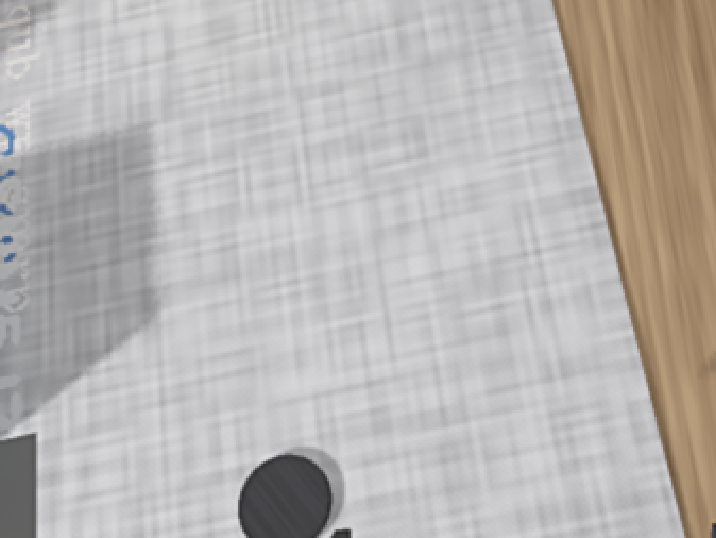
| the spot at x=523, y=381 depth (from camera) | 8 in |
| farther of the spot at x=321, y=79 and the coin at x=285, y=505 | the spot at x=321, y=79 |
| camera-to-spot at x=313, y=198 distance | 9 in |
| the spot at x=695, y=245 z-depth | 8 in |
